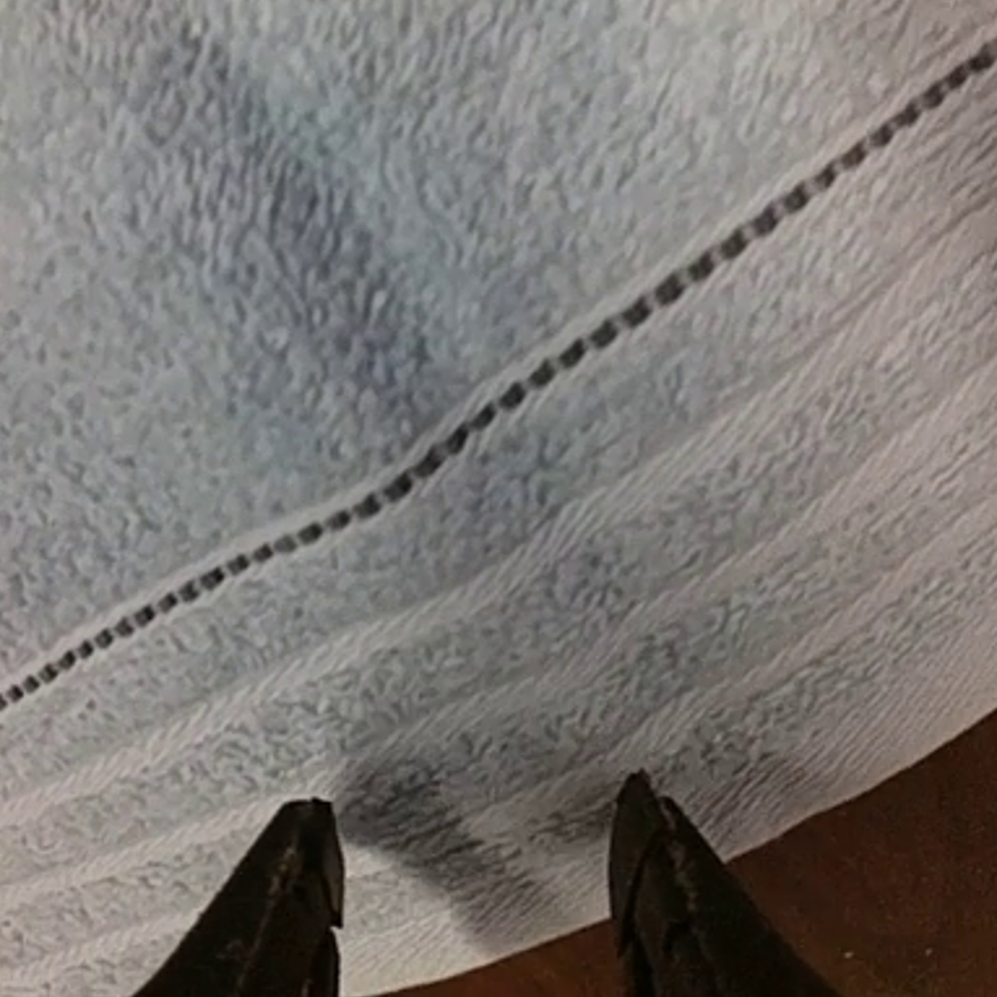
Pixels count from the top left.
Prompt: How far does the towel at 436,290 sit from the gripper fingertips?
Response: Around 6.3 centimetres.

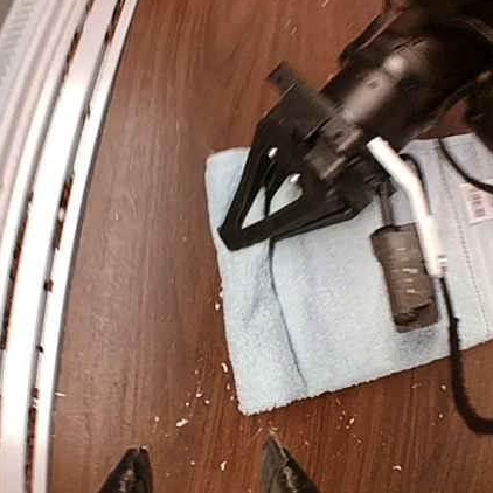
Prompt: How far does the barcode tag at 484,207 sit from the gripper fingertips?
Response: Around 29.3 centimetres.

